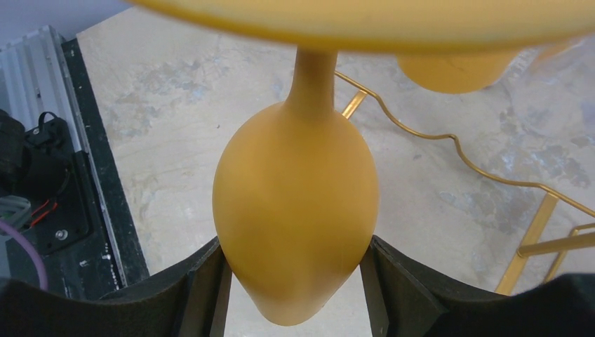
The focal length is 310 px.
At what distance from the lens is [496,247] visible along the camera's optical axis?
34.4 centimetres

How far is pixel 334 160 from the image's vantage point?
3.51 inches

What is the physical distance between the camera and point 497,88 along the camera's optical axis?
40.2 centimetres

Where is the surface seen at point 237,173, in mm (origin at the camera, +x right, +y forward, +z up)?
(-20, 93, 0)

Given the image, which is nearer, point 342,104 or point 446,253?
point 446,253

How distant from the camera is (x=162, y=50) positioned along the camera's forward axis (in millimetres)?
489

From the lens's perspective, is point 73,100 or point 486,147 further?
point 73,100

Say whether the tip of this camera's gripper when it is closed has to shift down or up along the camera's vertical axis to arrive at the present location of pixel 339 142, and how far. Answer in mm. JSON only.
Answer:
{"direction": "up", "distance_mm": 35}

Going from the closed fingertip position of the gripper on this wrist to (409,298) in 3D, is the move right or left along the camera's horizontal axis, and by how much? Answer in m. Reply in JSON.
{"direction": "right", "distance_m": 0.028}

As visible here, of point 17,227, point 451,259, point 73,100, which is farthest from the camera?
point 73,100

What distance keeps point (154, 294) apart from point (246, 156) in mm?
44

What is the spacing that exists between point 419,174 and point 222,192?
329 millimetres

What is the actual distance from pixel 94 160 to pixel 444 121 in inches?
19.63

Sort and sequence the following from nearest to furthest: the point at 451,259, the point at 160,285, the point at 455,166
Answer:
1. the point at 160,285
2. the point at 451,259
3. the point at 455,166

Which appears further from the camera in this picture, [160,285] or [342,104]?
[342,104]

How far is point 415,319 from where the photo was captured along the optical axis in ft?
0.228

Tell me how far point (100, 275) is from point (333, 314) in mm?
297

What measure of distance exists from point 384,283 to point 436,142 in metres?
0.338

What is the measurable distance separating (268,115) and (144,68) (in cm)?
48.4

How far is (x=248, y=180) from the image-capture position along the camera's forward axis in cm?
9.1

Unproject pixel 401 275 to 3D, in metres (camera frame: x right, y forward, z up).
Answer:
(0.027, 0.082, -0.028)

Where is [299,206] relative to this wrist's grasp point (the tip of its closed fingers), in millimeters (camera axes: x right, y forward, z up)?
(1, -59, 16)

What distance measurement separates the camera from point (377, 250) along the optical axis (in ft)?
0.348

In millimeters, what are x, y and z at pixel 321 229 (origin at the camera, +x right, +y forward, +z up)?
(5, 94, -18)

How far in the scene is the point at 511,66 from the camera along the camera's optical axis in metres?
0.411

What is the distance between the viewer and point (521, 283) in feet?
1.083

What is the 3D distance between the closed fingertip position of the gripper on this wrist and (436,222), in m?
0.267
